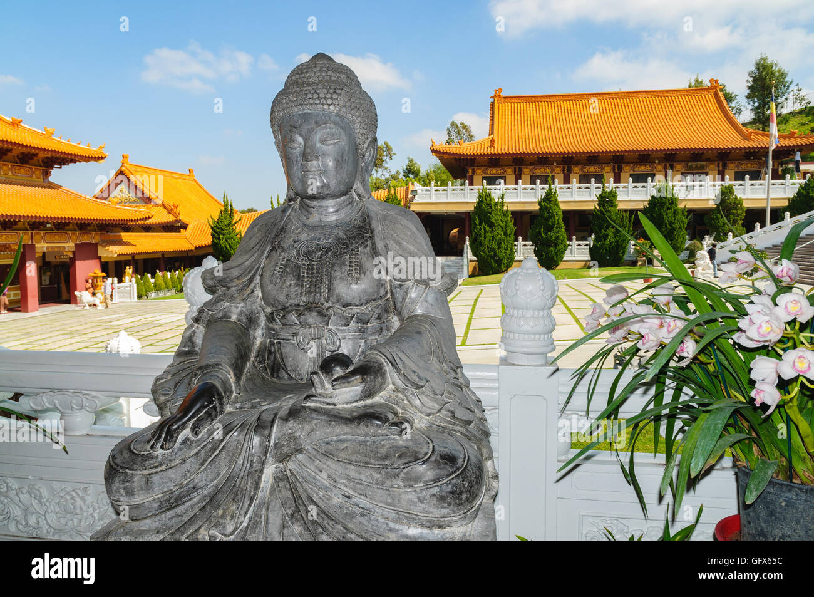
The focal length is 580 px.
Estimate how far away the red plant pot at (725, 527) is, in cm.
190.4
